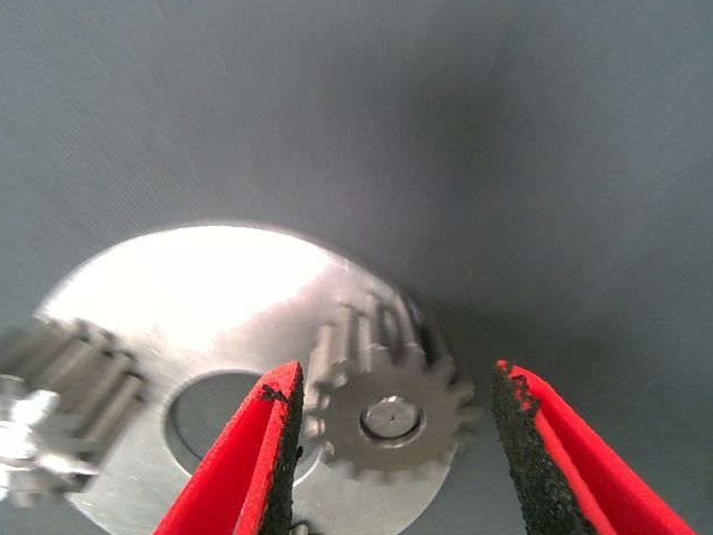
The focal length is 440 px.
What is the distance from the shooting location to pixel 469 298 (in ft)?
0.441

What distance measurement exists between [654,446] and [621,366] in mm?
40

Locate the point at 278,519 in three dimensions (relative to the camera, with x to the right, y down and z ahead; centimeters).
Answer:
(-1.2, 3.9, 6.8)

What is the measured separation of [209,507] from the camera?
0.061 m

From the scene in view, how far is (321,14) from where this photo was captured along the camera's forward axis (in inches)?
4.15

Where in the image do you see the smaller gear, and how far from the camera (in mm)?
[389,415], 109 mm

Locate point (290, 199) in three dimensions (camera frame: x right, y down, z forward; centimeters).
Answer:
(-1.8, -1.9, 12.2)

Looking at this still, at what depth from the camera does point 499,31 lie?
107 millimetres

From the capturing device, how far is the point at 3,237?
0.126m

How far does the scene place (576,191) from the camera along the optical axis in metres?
0.122

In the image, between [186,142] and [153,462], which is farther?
[153,462]

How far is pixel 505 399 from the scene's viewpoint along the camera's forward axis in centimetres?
8.6

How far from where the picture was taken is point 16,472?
0.367 feet

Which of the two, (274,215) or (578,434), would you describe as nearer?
(578,434)

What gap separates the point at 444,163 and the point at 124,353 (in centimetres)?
10.9

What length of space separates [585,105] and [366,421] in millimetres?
100

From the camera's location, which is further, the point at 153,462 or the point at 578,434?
the point at 153,462

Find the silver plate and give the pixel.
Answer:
[207,286]

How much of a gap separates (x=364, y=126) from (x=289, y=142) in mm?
21
